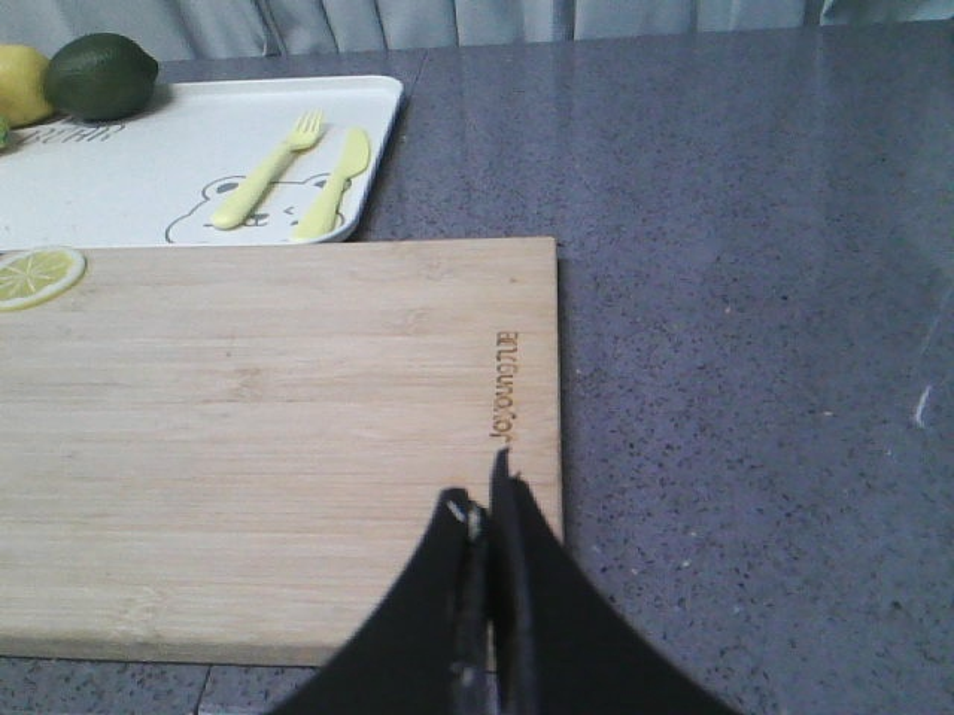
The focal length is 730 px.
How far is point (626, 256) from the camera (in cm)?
42.3
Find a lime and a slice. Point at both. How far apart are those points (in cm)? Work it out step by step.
Lime: pixel (100, 75), depth ≈ 58.8 cm
Slice: pixel (35, 276), depth ≈ 41.2 cm
Gap in the image plane ≈ 18.2 cm
Depth gap = 58.8 - 41.2 = 17.6 cm
Straight-line distance = √(gap in the image plane² + depth gap²) = √(18.2² + 17.6²) = 25.3 cm
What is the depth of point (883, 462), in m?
0.298
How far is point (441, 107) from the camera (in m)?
0.613
